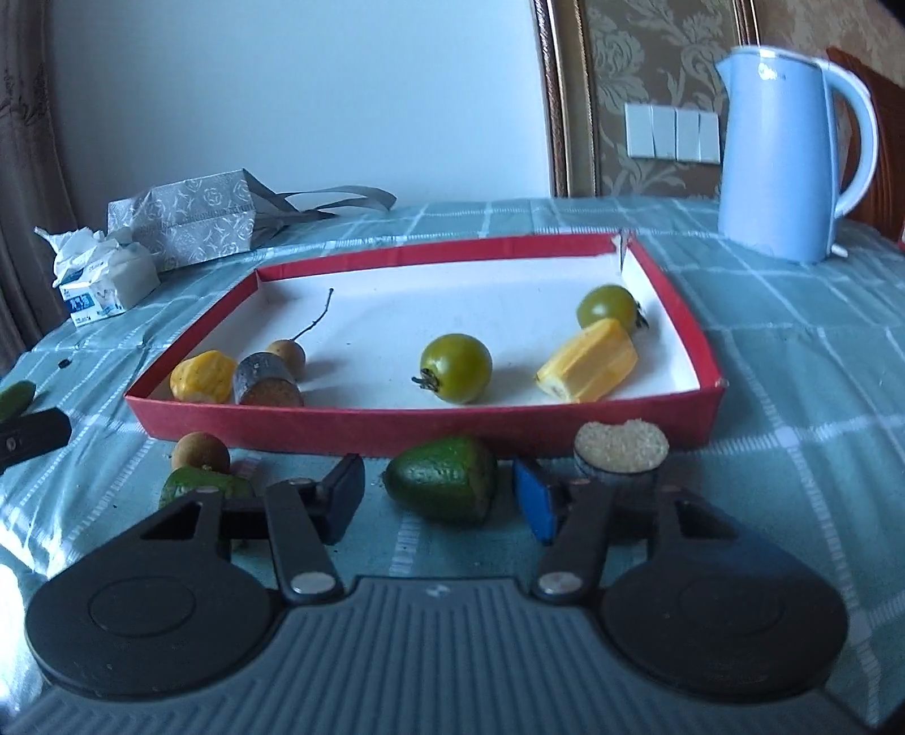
I want to know how far the green fruit chunk at (442, 485) is from the camera. I need it in cm. Digits only.
14.3
Is the green fruit chunk at (442, 485) more than 10cm wide, edge to edge? Write 1 for yes and 0 for no.
0
the yellow chunk at (201, 376) or the yellow wedge at (589, 368) nearer to camera
yellow wedge
What's the camera's distance to the red tray at (425, 426), in cm? Digits only.
16.7
